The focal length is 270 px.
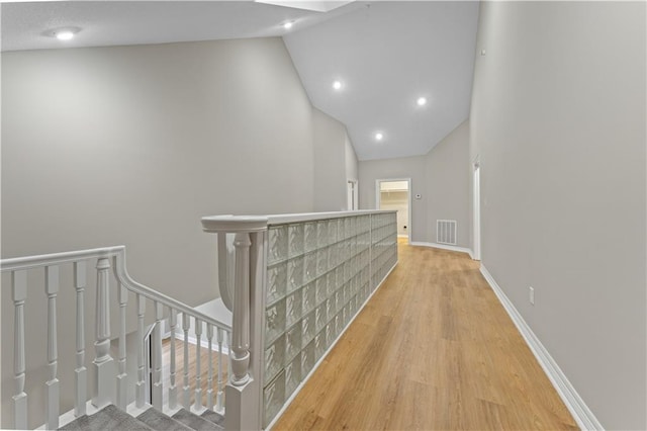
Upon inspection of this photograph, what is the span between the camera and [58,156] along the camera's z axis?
240cm

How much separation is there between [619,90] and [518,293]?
1.80m

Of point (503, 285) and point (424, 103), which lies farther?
point (424, 103)

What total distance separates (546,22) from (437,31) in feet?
11.6

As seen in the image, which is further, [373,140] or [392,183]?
[392,183]

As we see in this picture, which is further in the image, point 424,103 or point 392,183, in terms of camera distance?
point 392,183

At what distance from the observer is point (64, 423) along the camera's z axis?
131cm

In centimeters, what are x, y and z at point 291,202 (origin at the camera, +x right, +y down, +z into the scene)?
(-66, -26, 558)

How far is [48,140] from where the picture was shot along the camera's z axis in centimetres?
235

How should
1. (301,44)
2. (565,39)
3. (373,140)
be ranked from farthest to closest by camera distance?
1. (373,140)
2. (301,44)
3. (565,39)

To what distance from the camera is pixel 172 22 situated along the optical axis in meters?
2.71

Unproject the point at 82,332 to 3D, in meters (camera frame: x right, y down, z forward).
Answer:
(-1.20, 0.58, 1.35)

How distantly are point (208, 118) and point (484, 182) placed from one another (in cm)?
391

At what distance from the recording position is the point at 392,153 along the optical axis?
25.5 feet

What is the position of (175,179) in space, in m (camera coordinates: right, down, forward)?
(-1.75, -0.42, 3.19)

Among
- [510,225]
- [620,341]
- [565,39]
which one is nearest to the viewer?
[620,341]

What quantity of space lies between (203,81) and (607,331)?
13.9 feet

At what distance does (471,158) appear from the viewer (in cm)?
558

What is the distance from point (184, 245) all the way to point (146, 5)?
237 cm

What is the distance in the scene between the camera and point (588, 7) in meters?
1.18

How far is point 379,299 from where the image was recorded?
3000mm

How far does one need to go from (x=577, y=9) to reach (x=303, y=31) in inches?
185

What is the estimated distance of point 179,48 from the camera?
10.6 feet
